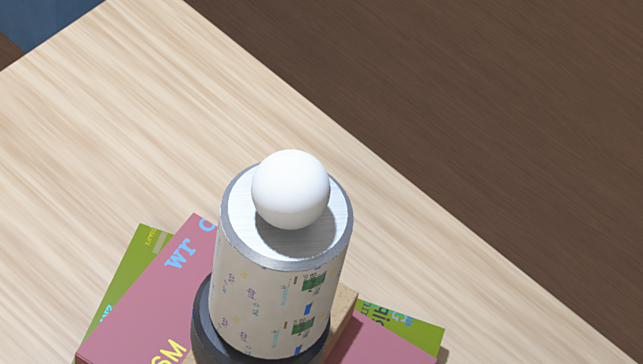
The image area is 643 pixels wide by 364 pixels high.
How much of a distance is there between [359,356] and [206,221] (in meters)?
0.14

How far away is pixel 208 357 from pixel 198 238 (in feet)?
0.43

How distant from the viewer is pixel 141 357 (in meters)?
0.91

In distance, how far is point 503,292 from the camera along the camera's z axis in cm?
101.7

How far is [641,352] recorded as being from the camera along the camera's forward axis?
210.1 centimetres

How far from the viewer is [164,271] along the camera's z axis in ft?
3.12

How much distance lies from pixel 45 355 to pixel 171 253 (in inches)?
4.21

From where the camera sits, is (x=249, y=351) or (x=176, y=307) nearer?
(x=249, y=351)

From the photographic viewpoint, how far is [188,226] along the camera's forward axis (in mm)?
972

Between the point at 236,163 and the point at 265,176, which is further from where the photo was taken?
the point at 236,163

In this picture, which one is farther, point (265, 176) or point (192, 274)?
point (192, 274)

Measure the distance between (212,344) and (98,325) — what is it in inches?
4.17

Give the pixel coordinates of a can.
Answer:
(275, 273)

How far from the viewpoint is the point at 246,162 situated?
105.2 cm

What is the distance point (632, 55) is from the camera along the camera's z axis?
7.986 ft

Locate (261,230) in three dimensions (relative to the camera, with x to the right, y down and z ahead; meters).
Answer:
(-0.032, 0.026, 0.769)

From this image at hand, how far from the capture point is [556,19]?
96.84 inches

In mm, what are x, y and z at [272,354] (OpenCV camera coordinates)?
(-29, 102, 839)
